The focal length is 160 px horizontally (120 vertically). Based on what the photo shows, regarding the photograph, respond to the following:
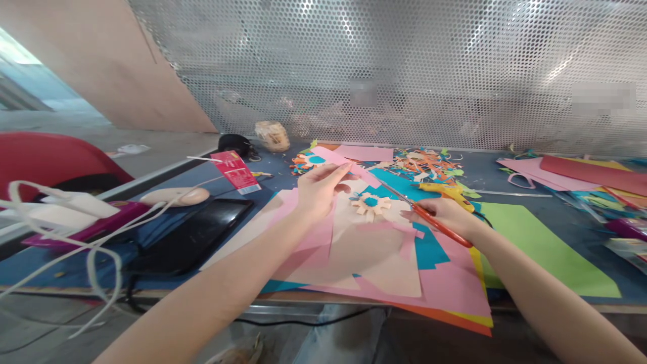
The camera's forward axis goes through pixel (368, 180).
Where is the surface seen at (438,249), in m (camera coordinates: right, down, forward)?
(0.113, 0.148, 0.260)

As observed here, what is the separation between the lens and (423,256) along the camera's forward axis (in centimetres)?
24.9

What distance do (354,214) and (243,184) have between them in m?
0.253

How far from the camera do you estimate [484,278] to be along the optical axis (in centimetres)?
22.8

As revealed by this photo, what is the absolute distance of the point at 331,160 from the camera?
0.823ft

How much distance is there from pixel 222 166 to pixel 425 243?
409 mm

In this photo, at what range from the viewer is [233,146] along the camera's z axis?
48.1 centimetres

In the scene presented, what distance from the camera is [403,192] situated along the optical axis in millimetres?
389

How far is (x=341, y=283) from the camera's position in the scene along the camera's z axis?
0.210m

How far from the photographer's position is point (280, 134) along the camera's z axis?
1.697 ft

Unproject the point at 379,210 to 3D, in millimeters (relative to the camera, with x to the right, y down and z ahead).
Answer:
(19, 82, 325)

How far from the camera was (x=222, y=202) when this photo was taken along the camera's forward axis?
0.322 m

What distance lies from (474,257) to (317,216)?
0.258 meters

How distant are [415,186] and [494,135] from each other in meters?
0.492

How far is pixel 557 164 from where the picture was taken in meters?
0.589

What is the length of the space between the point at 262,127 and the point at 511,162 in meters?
0.864

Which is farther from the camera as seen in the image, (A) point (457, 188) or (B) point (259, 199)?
(A) point (457, 188)

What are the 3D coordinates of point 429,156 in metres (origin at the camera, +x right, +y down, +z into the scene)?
(0.211, -0.111, 0.561)

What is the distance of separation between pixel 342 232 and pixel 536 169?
0.688 metres
